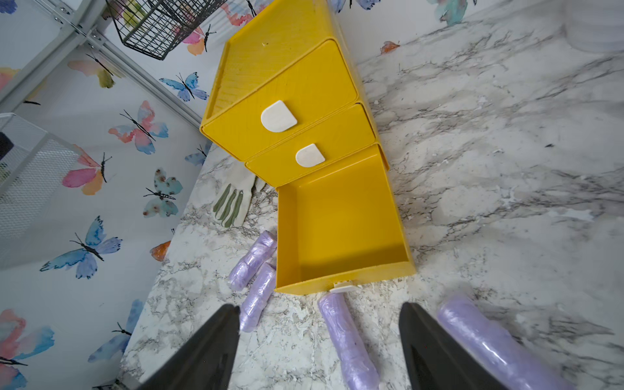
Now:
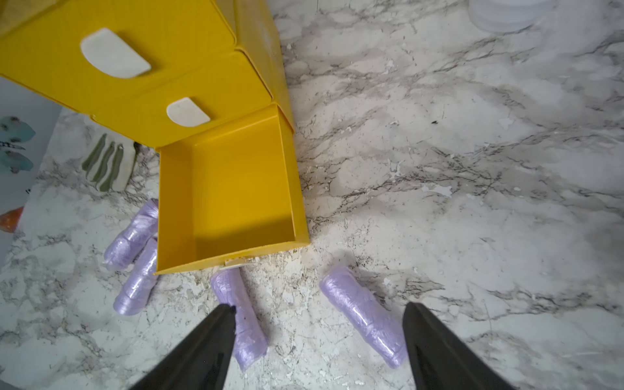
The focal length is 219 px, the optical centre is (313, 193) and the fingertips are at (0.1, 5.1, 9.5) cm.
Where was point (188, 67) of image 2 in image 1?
[319, 120]
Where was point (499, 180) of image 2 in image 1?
out of view
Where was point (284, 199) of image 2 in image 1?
[390, 226]
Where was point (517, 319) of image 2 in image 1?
out of view
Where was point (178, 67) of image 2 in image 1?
[312, 121]
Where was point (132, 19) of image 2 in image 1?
[294, 92]
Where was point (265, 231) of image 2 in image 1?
[370, 257]
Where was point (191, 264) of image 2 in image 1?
[303, 283]
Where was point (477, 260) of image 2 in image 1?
out of view
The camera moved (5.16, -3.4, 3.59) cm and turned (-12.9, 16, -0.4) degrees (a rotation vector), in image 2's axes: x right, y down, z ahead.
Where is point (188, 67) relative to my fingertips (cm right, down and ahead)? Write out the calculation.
Match in image 1: (319, 120)
Lens distortion: small
Without the rotation = (319, 120) rotated by (12.9, -16, 0.4) degrees = (254, 55)
Disparity in x = 254 - 188 = 66 px
Pixels from centre = 254 - 313 = -59 px
Depth = (focal length * move right - pixels from centre * move ahead) / disparity = (219 * 5.16 - (-59) * 3.59) / 66 = (1130.04 - (-211.81)) / 66 = 1341.85 / 66 = 20.3 cm
Right of the camera: about -11.7 cm
Down from the camera: about -10.9 cm
Offset = (right, down, depth) - fingertips = (-11.7, -10.9, 20.3) - (0.1, 5.1, 9.5) = (-11.8, -16.0, 10.8) cm
Between the fingers? no
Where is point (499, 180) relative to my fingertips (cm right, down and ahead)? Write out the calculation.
Match in image 1: out of view, so can't triangulate
Depth by eye: about 25.0 cm
Right of the camera = (x - centre x) * depth / focal length = (499 - 313) * 25.0 / 219 = 21.2 cm
Down from the camera = (y - centre y) * depth / focal length = (180 - 193) * 25.0 / 219 = -1.5 cm
Offset = (right, down, depth) - fingertips = (21.2, -1.5, 25.0) - (0.1, 5.1, 9.5) = (21.1, -6.6, 15.5) cm
Between the fingers? no
